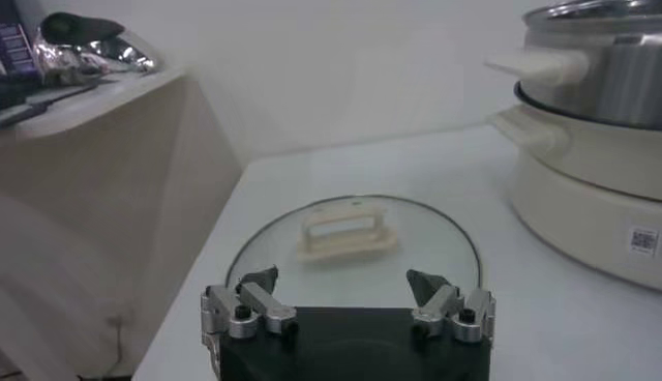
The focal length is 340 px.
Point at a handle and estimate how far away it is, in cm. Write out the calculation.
Position in the image: (548, 66)
Edges: (486, 64), (587, 68)
Apparent span = √((587 - 486)² + (68 - 64)²) = 101 px
Physical span ≈ 8.0 cm
Depth = focal length × physical span / apparent span = 340 × 8.0 / 101 = 26.9 cm
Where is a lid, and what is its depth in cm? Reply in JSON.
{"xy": [343, 246], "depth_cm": 36.4}
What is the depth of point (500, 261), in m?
0.35
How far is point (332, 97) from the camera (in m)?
0.66
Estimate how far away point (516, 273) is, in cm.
33.7
